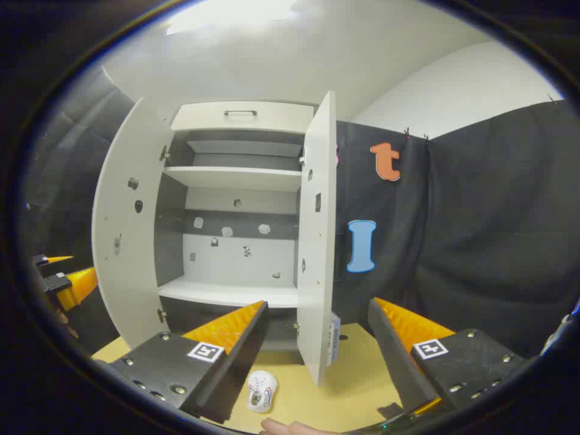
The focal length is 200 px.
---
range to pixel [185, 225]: 78.3 centimetres
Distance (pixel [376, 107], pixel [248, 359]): 227.8 centimetres
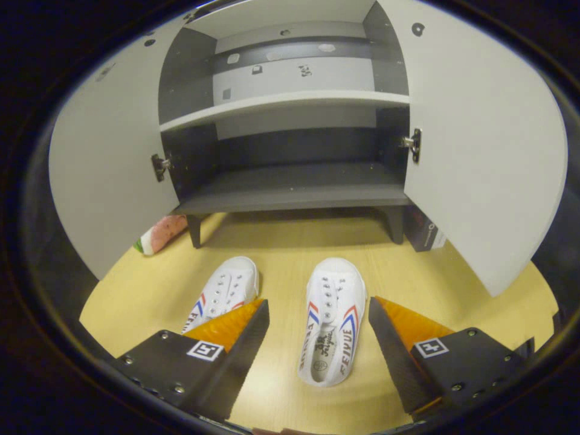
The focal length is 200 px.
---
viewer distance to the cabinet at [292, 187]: 36.5 centimetres
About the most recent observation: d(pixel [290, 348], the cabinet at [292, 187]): 30.8 centimetres
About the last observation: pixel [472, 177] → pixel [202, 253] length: 50.2 centimetres
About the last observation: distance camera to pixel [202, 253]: 41.5 centimetres
